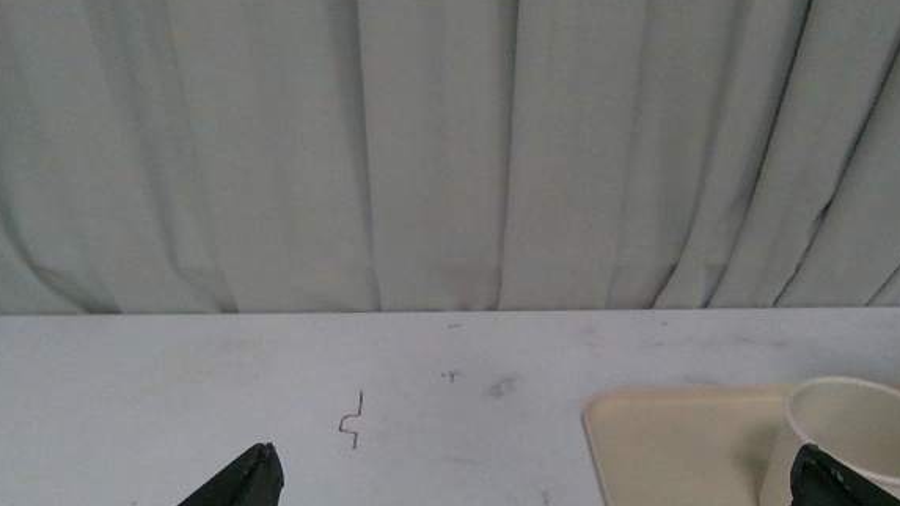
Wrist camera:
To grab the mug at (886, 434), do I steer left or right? Right for the mug at (886, 434).
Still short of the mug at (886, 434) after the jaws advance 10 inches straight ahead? No
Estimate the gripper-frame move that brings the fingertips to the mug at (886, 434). It's 10.0 inches right, 7.4 inches down and 8.7 inches forward.
